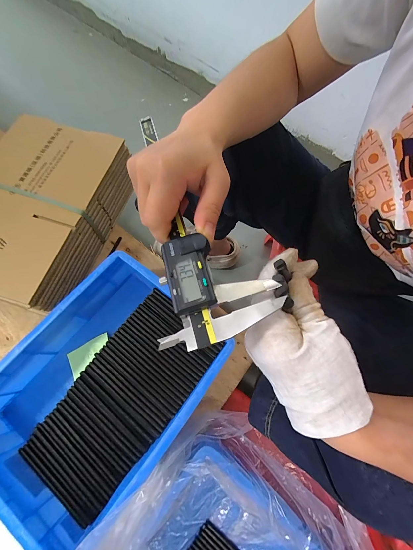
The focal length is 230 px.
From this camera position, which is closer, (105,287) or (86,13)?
(105,287)

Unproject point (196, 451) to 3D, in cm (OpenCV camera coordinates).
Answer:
(-1.6, 29.9, 38.3)

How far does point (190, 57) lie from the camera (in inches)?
35.68

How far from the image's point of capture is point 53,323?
42.9 centimetres

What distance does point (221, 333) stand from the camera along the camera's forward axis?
0.451 feet

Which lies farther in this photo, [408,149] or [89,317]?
[89,317]

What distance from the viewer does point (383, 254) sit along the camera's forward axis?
0.27 metres

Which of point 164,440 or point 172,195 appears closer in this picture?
point 172,195

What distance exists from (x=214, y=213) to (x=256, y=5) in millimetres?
1229

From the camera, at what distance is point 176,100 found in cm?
101.5

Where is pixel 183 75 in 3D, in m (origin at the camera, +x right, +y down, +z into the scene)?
(-0.098, -0.865, 0.980)

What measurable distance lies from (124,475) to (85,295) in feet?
1.08

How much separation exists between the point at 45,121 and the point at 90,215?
262 mm

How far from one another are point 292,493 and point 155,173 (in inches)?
21.24

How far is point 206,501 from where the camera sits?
445 millimetres

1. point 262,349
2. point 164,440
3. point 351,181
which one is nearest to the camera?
point 262,349

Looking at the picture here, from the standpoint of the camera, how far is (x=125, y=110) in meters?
1.06

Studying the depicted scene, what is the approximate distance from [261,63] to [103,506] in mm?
673

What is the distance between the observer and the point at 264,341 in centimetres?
14.8

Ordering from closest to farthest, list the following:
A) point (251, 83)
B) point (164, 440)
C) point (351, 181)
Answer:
1. point (251, 83)
2. point (351, 181)
3. point (164, 440)

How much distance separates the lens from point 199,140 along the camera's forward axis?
0.18 meters

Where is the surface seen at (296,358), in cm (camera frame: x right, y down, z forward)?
(5.5, 5.1, 14.0)

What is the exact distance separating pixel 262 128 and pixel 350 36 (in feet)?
0.33
